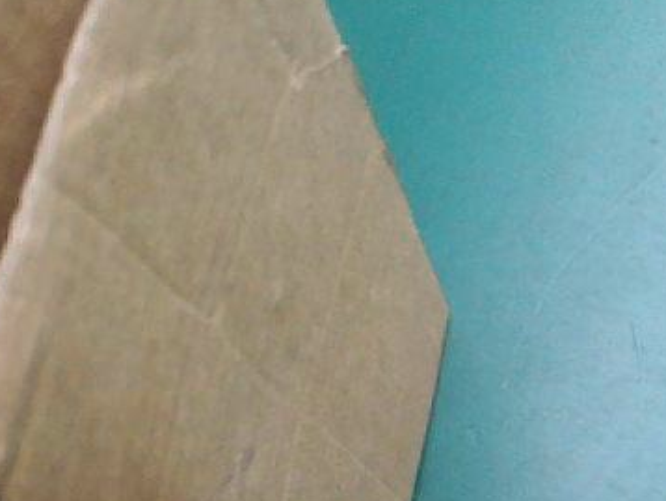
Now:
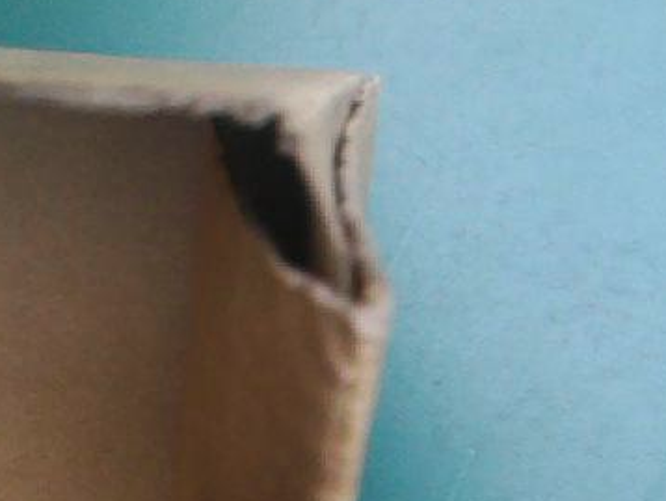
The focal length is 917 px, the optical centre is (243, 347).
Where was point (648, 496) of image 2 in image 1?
out of view
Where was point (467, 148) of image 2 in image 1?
out of view
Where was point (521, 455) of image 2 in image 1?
out of view
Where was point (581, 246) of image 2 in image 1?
out of view
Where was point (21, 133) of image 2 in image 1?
out of view
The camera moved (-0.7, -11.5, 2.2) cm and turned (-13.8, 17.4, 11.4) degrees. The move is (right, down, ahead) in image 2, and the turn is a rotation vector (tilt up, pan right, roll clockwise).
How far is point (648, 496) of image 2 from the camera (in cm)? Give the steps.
Same point in image 1: out of view, so can't triangulate
Depth ≈ 21.7 cm
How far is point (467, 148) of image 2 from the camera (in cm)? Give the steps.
Same point in image 1: out of view, so can't triangulate
Depth ≈ 21.8 cm
